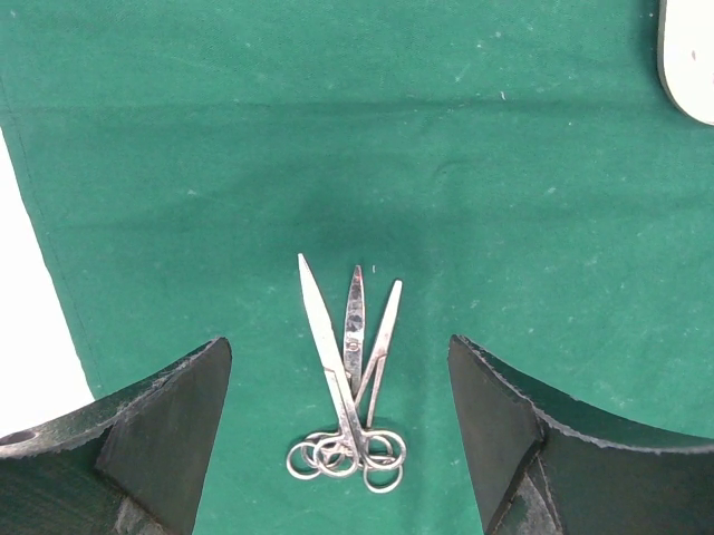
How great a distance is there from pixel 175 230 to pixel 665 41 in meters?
0.228

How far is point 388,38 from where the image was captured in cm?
17.8

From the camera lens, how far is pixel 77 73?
0.597 ft

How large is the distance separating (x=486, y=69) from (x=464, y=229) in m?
0.070

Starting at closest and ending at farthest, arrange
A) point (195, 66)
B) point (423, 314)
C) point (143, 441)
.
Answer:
point (143, 441) < point (195, 66) < point (423, 314)

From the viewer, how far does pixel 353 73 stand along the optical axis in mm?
183

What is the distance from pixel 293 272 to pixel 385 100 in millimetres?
91

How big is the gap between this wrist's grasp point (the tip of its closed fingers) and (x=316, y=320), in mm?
80

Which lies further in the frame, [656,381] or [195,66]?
[656,381]

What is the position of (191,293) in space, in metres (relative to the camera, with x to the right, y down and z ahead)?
(-0.088, 0.011, 0.221)

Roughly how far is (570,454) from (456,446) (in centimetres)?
20.8

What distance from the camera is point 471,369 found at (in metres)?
0.120

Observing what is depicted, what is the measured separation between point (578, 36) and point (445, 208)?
8.9cm

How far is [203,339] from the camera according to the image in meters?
0.231

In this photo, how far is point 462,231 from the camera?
210mm

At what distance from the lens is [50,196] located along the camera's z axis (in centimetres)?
20.2

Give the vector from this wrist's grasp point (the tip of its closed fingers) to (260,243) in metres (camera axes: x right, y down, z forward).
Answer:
(-0.042, -0.038, 0.062)

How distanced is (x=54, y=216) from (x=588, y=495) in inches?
9.39

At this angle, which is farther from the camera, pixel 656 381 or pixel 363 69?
pixel 656 381

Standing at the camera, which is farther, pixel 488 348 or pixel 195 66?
pixel 488 348

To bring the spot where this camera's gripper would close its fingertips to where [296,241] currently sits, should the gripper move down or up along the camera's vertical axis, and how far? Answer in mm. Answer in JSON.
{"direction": "up", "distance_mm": 39}

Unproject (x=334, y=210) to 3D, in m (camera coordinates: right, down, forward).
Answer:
(-0.014, -0.029, 0.205)

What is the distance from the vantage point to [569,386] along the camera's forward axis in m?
0.244

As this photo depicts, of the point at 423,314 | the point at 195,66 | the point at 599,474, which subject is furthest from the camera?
the point at 423,314

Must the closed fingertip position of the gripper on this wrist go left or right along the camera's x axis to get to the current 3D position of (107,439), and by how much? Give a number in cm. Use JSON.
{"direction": "left", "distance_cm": 3.6}

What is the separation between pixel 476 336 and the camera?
0.231m

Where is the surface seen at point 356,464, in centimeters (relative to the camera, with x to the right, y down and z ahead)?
(-0.5, 11.5, 25.7)
